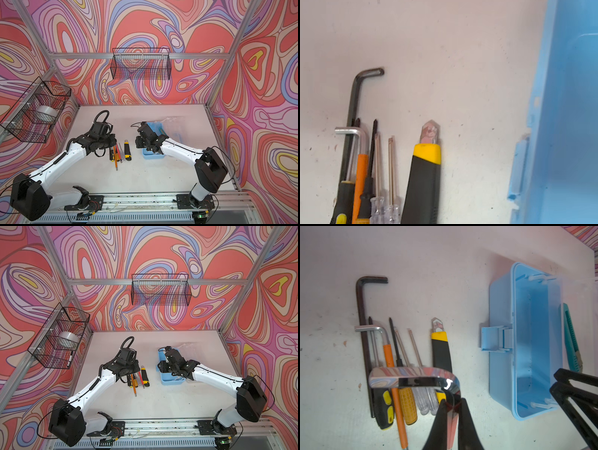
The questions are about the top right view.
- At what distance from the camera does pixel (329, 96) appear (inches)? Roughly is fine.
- 14 in
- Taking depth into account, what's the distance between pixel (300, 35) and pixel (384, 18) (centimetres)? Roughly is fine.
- 17 cm
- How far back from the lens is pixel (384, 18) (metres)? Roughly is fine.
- 0.36 m
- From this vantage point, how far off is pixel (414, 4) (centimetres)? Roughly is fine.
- 34 cm
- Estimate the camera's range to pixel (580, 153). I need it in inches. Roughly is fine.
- 8 in
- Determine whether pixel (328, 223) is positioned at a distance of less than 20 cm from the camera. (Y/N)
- N
